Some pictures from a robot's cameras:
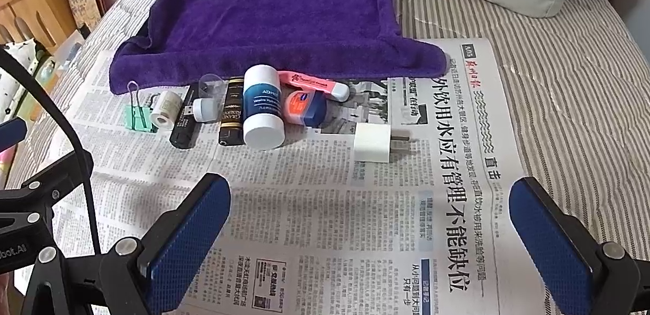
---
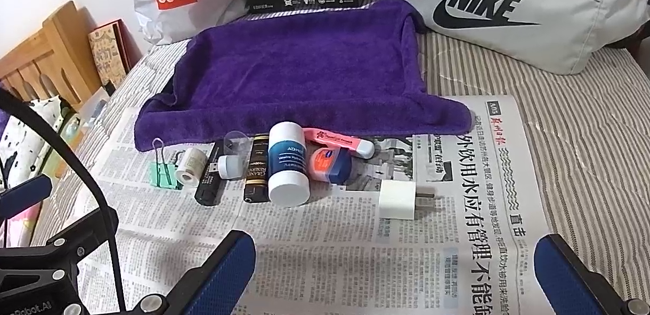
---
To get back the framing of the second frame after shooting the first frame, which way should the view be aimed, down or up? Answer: up
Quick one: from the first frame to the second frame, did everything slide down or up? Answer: down
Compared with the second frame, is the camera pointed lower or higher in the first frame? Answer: lower
